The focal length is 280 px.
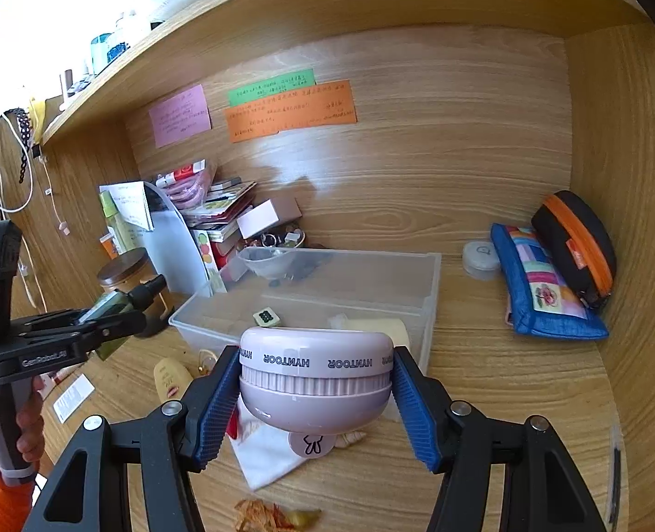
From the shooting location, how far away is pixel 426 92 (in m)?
0.309

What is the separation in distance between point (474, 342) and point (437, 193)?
21.4cm

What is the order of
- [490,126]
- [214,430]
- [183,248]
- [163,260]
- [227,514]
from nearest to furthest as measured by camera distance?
[214,430] → [227,514] → [490,126] → [183,248] → [163,260]

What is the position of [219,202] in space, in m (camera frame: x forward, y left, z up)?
(0.395, 0.159, 0.096)

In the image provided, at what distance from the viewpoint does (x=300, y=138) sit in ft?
1.297

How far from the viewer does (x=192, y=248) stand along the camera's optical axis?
40.0 cm

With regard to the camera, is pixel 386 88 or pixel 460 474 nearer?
pixel 460 474

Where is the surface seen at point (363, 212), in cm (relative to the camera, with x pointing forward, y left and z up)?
(43.1, -5.6, 8.2)

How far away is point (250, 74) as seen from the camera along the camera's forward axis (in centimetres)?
35.0

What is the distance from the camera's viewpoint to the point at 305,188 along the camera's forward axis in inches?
17.25

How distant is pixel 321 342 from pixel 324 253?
26.0 cm

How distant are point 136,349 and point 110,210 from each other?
0.235m

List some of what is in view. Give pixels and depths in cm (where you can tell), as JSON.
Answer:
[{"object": "white cloth", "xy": [268, 450], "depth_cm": 18.7}, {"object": "black-orange case", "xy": [576, 248]}, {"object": "yellow tube", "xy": [171, 377], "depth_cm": 25.8}, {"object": "blue pouch", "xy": [544, 289], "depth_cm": 23.0}, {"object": "pale pink round HYNTOOR jar", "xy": [316, 377], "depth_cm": 8.1}]

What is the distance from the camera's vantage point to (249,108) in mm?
385

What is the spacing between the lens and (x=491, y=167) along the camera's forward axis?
1.090 feet

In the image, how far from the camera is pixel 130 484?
0.537 ft

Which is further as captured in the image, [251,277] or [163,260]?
[163,260]

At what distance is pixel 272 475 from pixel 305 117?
42.9 centimetres
